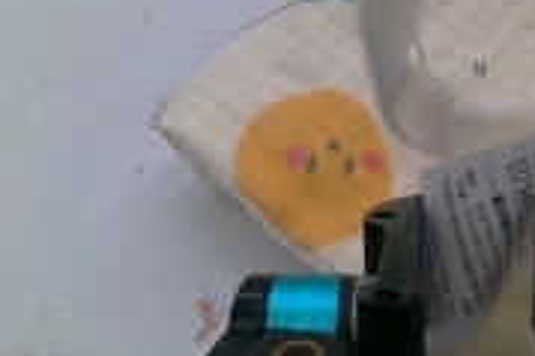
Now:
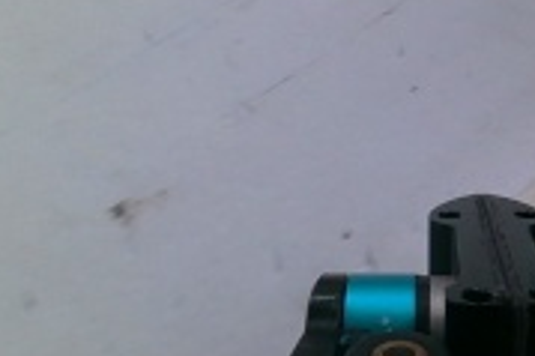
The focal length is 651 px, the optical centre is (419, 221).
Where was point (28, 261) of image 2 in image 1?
out of view
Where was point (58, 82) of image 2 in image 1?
out of view
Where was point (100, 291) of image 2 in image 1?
[188, 5]
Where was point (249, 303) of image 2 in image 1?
out of view
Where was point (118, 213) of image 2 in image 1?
out of view
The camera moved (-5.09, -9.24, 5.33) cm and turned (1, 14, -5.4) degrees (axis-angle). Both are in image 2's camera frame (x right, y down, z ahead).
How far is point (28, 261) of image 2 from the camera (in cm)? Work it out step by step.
In image 1: out of view, so can't triangulate
Depth by eye ≈ 14.1 cm
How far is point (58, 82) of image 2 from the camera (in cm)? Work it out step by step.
In image 1: out of view, so can't triangulate
Depth by eye ≈ 17.0 cm
